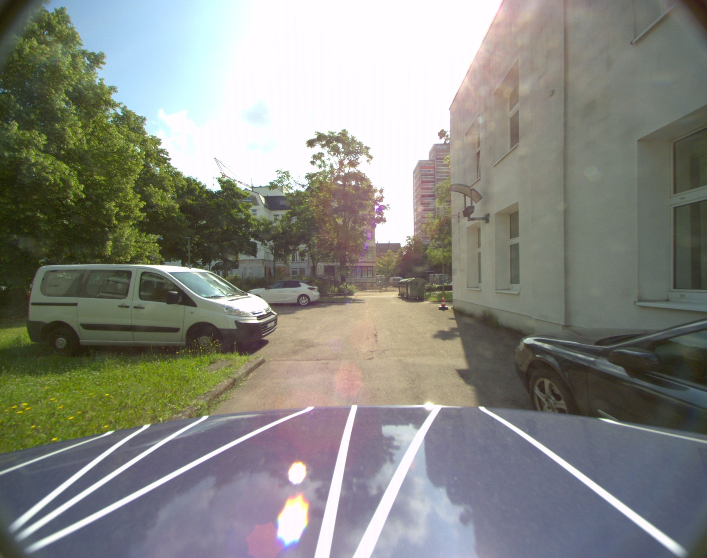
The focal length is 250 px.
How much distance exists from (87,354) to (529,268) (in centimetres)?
961

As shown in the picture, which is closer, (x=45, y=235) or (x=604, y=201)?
(x=604, y=201)

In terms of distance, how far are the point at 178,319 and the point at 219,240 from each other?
17.2 metres

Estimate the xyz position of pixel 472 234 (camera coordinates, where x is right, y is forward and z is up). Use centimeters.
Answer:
(420, 883, 168)

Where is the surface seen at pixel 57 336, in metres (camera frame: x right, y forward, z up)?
(-5.68, 4.74, -1.05)

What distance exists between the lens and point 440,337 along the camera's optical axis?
7004 mm

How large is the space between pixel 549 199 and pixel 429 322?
5383 mm

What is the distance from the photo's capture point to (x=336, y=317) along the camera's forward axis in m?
10.3

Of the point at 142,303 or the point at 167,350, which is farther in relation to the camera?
the point at 142,303

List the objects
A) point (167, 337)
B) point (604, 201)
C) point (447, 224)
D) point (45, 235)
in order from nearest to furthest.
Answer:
point (604, 201) → point (167, 337) → point (45, 235) → point (447, 224)

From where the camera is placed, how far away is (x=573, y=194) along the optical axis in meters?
4.59

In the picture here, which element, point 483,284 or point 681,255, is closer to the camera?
point 681,255

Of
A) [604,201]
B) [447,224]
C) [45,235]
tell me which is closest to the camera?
[604,201]

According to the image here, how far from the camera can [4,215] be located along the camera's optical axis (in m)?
7.94

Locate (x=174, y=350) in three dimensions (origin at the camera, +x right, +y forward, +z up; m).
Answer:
(-3.41, 4.70, -1.30)

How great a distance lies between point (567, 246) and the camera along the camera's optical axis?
472cm

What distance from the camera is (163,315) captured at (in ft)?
15.4

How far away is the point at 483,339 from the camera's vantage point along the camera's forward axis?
21.7ft

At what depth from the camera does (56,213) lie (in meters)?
10.1

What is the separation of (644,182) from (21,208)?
15.6 meters

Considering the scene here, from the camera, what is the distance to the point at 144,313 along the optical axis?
4705 mm

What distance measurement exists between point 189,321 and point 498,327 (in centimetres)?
780

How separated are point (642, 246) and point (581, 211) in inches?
45.1
